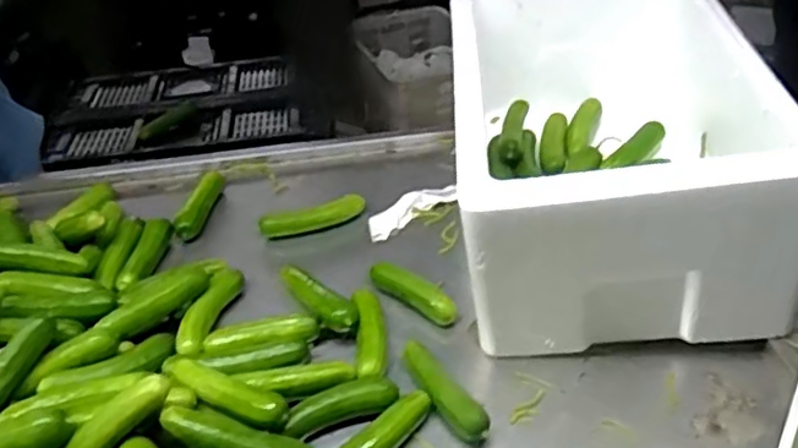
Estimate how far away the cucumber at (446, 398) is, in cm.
65.2
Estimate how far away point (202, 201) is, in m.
0.91
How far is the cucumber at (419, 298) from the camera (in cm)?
75.6
